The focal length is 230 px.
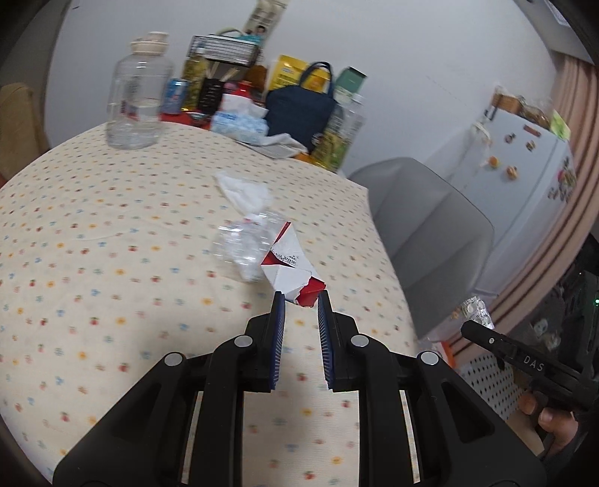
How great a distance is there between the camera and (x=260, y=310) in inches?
7.99

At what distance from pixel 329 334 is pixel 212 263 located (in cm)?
17.0

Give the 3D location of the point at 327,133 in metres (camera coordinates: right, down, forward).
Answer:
(0.075, -0.285, 0.572)

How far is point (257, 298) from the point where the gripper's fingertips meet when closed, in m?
0.094

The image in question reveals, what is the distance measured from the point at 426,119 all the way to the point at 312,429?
3.999ft

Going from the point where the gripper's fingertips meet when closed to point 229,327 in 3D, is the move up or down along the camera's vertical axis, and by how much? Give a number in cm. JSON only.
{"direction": "down", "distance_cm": 3.9}

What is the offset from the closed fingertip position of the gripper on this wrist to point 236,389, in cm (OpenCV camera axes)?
(-1.7, 0.7, -7.8)

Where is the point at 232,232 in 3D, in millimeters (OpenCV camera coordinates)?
(-73, -8, 243)

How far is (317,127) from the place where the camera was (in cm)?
60.6

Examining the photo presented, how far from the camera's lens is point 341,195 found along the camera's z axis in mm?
505

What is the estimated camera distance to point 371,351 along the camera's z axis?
6.8 centimetres

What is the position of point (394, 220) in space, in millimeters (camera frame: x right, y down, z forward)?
(277, -57, 628)

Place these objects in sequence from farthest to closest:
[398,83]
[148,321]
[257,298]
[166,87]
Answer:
[398,83]
[166,87]
[257,298]
[148,321]

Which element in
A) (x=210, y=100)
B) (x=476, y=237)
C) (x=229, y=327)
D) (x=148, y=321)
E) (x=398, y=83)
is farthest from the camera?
(x=398, y=83)

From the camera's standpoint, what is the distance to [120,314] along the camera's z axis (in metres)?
0.136

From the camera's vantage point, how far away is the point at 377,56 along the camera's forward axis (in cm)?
71.6

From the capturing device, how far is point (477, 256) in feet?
1.406

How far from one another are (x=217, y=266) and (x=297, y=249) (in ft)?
0.322

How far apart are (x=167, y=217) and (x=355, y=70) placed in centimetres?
88.1

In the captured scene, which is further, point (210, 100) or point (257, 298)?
point (210, 100)

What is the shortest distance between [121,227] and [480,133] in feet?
4.623

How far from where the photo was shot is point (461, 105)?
32.05 inches

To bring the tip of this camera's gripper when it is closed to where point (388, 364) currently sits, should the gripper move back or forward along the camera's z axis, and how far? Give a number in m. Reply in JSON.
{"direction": "back", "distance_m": 0.070}

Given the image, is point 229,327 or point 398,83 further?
point 398,83

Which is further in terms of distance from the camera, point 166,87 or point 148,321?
point 166,87

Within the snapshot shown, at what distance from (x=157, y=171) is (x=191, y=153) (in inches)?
4.22

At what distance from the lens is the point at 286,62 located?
624 mm
